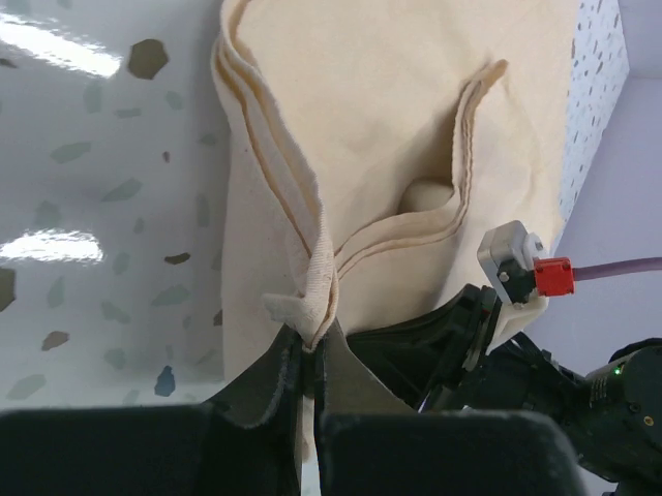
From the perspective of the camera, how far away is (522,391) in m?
0.267

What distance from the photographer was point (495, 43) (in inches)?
14.43

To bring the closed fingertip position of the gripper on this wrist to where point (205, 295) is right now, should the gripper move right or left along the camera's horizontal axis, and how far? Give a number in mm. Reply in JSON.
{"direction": "left", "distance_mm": 68}

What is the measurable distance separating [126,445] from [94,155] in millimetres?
168

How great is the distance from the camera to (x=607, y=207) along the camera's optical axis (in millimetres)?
819

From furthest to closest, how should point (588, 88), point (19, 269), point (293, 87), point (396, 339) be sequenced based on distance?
point (588, 88) → point (396, 339) → point (293, 87) → point (19, 269)

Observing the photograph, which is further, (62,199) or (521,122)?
(521,122)

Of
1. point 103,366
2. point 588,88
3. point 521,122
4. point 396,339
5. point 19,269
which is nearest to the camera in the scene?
point 19,269

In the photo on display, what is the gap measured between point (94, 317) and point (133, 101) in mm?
101

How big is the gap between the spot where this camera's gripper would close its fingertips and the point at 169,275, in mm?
101

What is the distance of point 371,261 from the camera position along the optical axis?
12.14 inches

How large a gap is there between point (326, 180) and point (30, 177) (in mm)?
159

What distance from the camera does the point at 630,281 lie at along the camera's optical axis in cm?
79.3

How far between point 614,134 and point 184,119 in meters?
0.915

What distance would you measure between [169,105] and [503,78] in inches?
12.61

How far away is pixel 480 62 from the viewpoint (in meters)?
0.360

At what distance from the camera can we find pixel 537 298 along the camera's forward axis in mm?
236

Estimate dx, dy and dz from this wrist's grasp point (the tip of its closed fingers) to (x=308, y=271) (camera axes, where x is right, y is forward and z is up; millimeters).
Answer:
(-1, -17, 18)

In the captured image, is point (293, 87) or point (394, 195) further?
point (394, 195)

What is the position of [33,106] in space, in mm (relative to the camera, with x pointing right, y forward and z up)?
(-111, 146, 53)

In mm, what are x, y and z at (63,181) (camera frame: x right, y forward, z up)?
(-111, 161, 28)

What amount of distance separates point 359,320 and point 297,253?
19.4cm

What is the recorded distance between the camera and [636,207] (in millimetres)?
790

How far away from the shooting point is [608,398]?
218 mm

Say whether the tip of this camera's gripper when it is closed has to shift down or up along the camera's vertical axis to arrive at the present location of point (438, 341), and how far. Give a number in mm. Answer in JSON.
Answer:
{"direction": "down", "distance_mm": 40}

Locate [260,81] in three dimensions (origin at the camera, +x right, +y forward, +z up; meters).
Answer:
(-0.032, 0.167, 0.071)

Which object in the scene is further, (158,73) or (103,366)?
(103,366)
